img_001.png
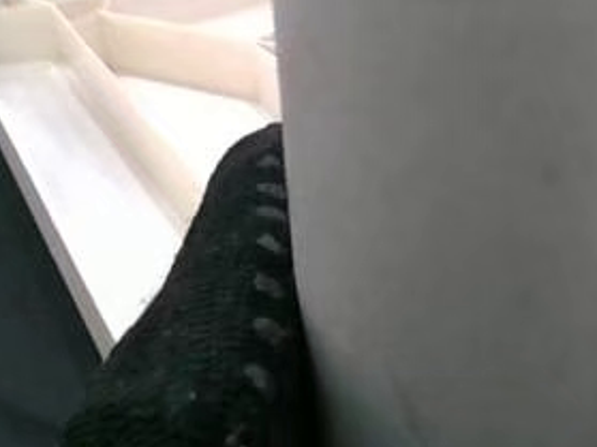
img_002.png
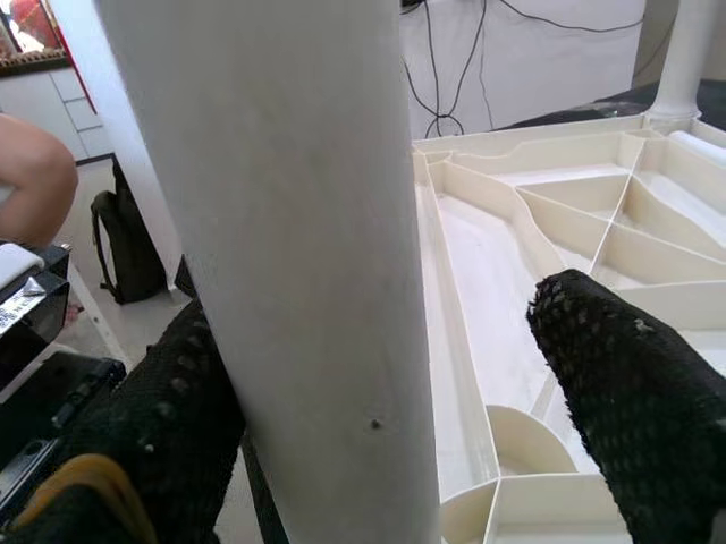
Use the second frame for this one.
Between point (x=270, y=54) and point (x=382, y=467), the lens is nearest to point (x=270, y=54).
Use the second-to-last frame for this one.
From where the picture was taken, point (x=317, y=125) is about 5.8cm away.
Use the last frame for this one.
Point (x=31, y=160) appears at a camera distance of 81.4cm.
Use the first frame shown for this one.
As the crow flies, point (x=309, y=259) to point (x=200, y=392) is 1.2cm.
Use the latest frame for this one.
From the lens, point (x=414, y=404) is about 7.0cm away.
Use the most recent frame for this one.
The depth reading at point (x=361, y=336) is 6.1cm.
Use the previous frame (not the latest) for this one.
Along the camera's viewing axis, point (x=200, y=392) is 6.0cm out.
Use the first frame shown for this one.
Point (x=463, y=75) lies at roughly 5.1cm from the camera.
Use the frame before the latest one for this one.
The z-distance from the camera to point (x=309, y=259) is 6.4cm.
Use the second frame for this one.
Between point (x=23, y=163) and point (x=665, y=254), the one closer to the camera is point (x=665, y=254).
